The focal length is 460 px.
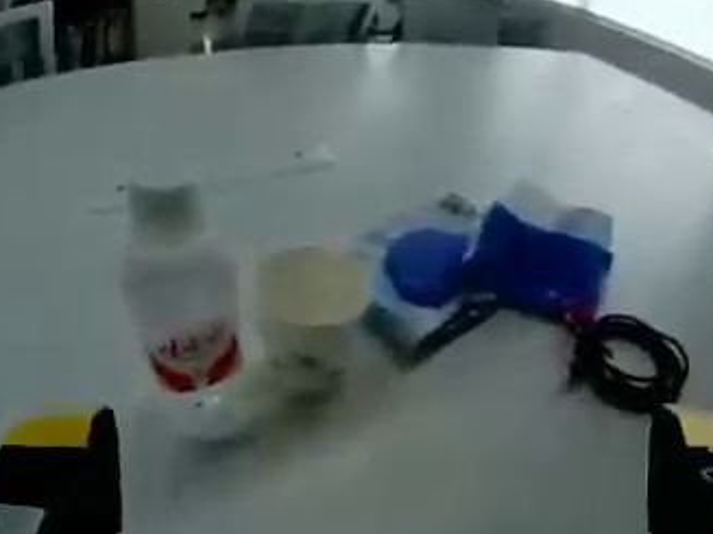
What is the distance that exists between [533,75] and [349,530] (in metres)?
0.95

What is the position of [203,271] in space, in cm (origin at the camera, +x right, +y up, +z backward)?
(-7.1, -0.4, -20.8)

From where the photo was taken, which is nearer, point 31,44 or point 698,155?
point 698,155

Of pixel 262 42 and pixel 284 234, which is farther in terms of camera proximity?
pixel 262 42

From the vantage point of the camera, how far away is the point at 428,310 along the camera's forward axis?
36.0cm

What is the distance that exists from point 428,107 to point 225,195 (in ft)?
1.23

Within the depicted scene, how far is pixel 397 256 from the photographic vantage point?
15.98 inches

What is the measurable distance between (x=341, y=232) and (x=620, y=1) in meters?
2.32

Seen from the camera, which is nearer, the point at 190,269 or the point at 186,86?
the point at 190,269

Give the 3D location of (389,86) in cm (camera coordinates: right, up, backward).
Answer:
(5.3, 31.4, -76.2)

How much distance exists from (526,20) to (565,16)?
9.33 inches

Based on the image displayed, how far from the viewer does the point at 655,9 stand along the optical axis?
65.02 inches

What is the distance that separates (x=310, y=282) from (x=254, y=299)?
108 millimetres

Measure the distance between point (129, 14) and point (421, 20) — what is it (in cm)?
196.2

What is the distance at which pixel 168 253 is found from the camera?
196 mm

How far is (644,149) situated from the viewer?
25.75 inches

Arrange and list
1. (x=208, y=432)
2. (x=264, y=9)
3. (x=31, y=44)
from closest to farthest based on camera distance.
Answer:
(x=208, y=432) → (x=31, y=44) → (x=264, y=9)

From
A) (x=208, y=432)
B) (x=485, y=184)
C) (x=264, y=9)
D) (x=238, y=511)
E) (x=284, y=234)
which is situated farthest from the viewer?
(x=264, y=9)

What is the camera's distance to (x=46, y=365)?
0.30 metres

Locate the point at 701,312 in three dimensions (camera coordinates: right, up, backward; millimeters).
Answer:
(342, -61, -372)

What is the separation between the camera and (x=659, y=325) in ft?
1.19

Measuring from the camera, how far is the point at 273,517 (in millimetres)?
245

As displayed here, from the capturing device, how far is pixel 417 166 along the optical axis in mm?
552
